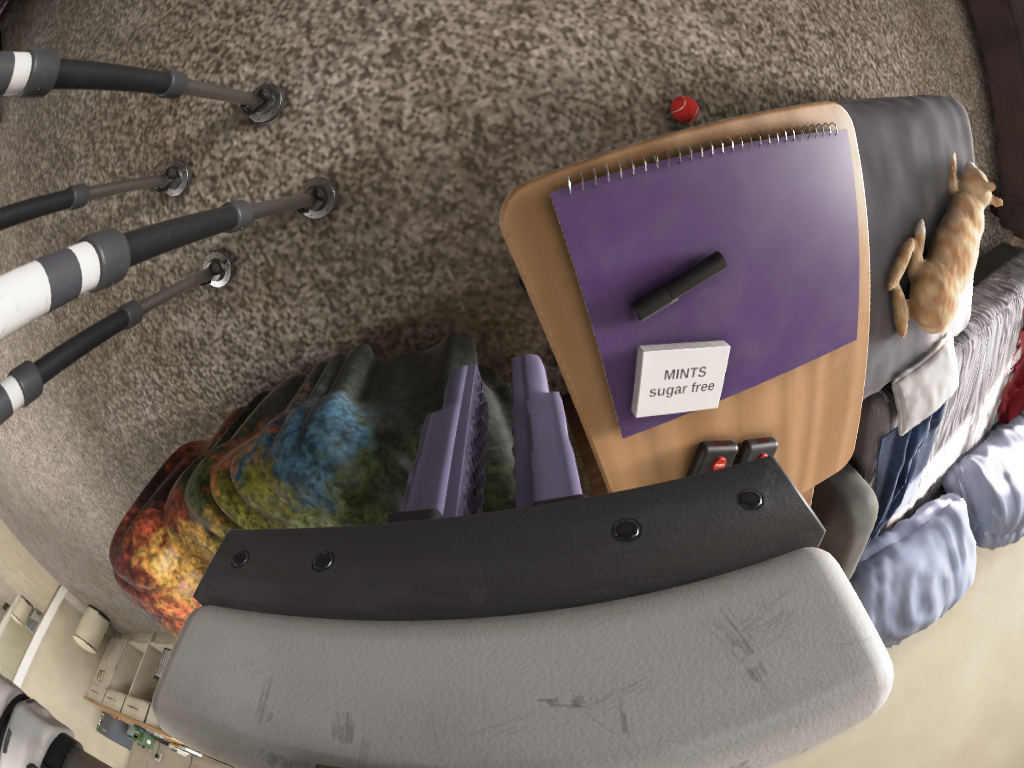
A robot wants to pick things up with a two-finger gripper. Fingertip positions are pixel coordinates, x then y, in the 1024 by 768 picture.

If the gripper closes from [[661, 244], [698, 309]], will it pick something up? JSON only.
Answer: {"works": true}

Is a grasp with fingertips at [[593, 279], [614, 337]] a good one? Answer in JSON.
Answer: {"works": false, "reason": "misses"}

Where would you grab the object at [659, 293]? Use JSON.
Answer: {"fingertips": [[666, 261], [684, 301]]}

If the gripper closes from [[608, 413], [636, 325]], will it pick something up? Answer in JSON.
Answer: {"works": false, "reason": "slips"}

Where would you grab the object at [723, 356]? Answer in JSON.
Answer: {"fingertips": [[671, 417], [685, 330]]}

